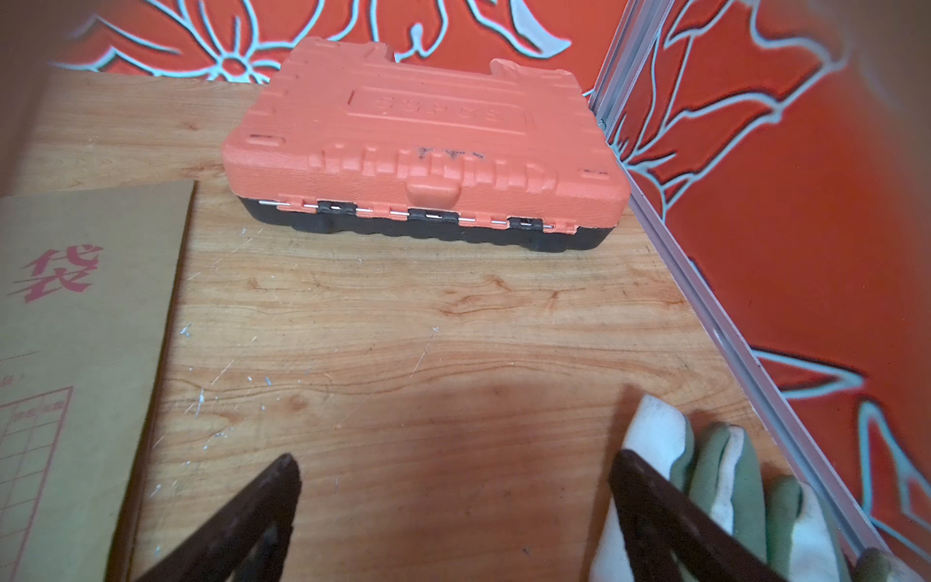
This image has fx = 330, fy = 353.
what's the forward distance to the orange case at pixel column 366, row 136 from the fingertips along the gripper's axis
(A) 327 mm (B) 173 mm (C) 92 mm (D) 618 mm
B
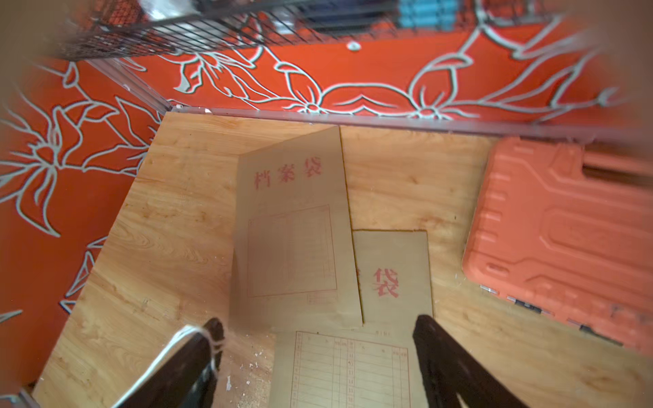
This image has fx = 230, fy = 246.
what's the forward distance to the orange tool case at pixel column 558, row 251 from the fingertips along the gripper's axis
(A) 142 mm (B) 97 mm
A
